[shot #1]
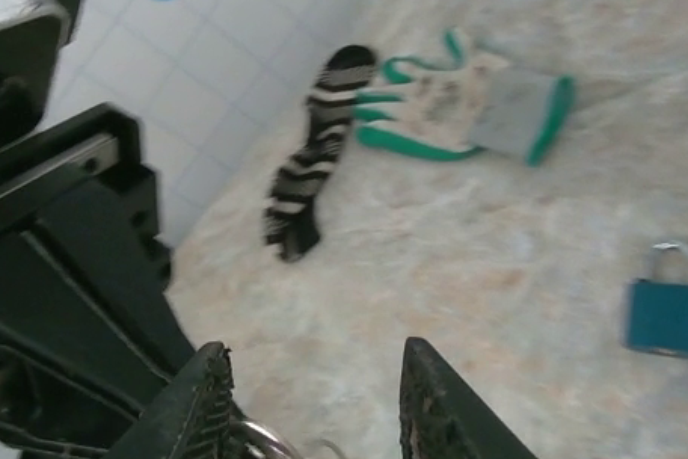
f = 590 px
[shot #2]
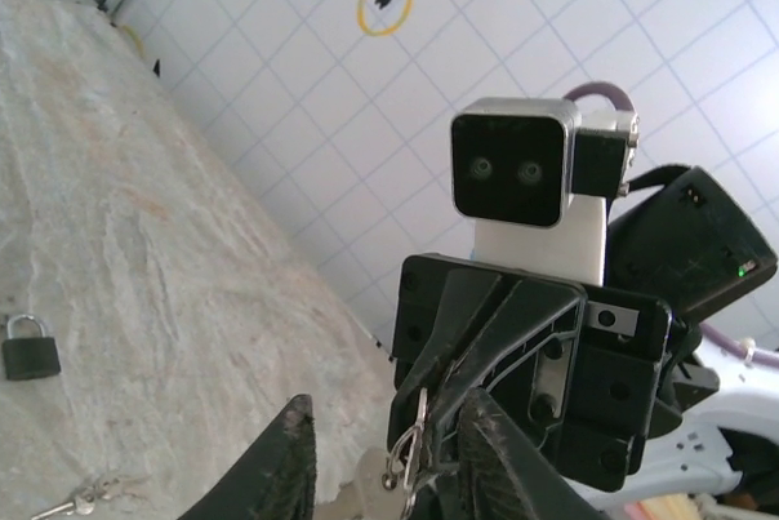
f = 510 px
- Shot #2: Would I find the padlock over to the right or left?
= left
